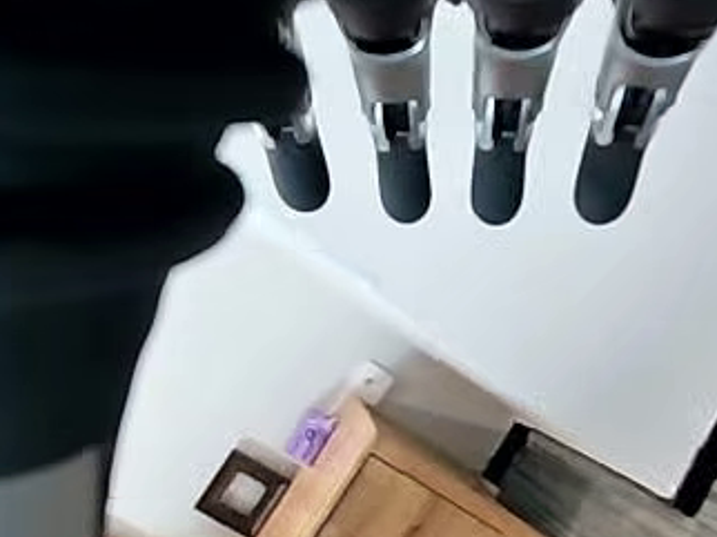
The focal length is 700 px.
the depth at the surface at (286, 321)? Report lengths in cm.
Its depth is about 140.5 centimetres.
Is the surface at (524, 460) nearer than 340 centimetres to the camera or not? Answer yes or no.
Yes.
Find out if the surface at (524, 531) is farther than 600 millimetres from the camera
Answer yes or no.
Yes.
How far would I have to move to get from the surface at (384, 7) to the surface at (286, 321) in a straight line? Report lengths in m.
Somewhere around 1.308 metres.
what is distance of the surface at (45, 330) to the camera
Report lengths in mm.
Maybe 69 millimetres.
